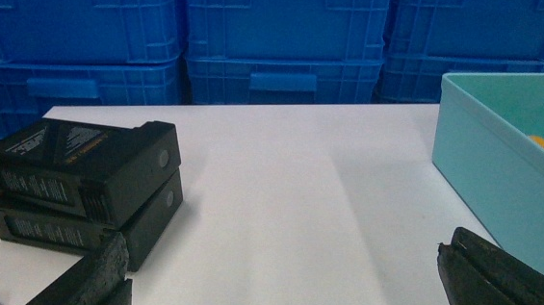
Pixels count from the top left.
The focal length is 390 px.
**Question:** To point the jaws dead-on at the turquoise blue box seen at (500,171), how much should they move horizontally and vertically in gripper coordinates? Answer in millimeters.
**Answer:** right by 191 millimeters and down by 105 millimeters

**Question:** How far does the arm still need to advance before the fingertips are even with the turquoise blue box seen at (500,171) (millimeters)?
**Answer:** approximately 186 millimeters

